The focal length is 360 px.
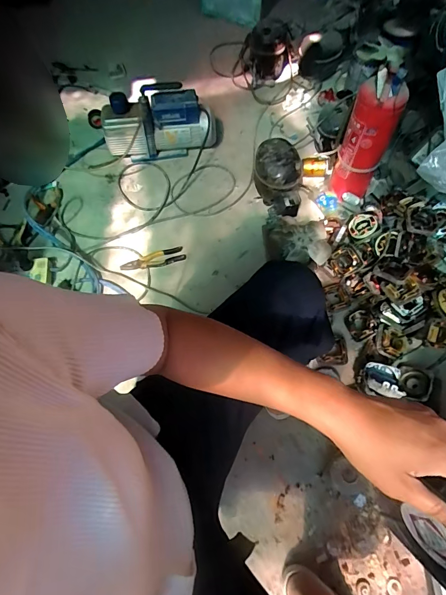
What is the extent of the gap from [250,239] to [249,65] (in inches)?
33.51

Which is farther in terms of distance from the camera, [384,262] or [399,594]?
[384,262]

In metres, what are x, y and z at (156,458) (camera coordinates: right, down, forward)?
(-0.074, 0.179, 0.399)

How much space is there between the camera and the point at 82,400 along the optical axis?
24.8cm

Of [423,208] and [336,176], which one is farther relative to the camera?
[336,176]

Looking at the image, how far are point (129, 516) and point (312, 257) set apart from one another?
905 mm

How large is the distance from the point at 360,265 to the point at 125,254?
0.707 meters

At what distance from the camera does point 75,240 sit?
114.2cm

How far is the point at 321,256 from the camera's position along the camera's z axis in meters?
1.060

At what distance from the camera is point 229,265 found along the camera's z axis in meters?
1.147

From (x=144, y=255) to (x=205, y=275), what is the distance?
0.684ft

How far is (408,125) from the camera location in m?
1.242

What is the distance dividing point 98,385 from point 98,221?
1.034 m

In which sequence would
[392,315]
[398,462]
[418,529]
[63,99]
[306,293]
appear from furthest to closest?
[63,99]
[392,315]
[306,293]
[418,529]
[398,462]

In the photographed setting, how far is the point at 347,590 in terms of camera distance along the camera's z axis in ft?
2.462

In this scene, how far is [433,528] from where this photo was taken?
12.11 inches

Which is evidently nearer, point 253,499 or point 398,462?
point 398,462

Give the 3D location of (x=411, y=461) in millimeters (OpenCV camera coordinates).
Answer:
(151, 131, 286)

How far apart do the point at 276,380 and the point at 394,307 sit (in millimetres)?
739

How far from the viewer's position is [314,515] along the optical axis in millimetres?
818

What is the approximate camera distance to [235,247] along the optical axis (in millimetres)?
1155

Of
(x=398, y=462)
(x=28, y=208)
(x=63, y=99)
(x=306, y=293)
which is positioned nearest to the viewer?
(x=398, y=462)

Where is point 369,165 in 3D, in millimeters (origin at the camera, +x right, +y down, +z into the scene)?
(446, -402, 1089)
